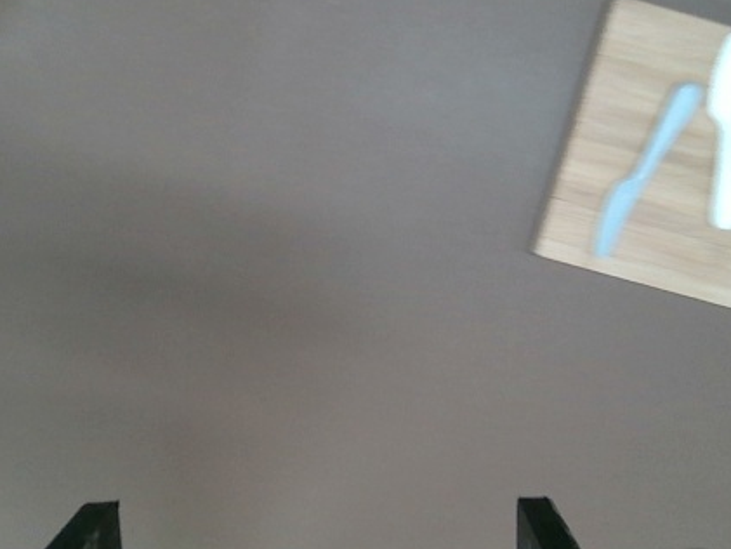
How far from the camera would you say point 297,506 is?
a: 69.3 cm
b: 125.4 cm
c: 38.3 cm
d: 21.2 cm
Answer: a
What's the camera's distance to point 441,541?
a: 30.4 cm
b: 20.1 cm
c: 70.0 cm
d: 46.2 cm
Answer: c
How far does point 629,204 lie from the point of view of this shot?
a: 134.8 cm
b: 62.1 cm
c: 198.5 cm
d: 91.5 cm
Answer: b
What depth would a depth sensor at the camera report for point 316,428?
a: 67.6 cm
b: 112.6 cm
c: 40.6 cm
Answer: a
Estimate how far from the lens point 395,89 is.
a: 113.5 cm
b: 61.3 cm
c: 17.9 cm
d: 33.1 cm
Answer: b
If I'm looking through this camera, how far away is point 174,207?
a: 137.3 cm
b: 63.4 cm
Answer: b
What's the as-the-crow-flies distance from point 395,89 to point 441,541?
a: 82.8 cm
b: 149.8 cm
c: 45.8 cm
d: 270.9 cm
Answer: c
